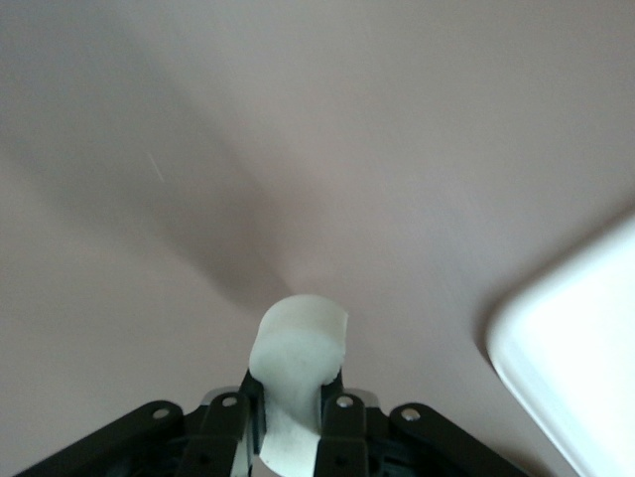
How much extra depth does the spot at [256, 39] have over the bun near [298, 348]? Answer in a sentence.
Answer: The spot at [256, 39] is farther by 4.5 cm.
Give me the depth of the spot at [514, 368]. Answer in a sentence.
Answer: The spot at [514, 368] sits about 22.9 cm away.
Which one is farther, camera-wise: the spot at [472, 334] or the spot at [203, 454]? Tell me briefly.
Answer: Looks like the spot at [472, 334].
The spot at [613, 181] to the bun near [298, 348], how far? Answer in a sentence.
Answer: I'd say 19.0 cm.
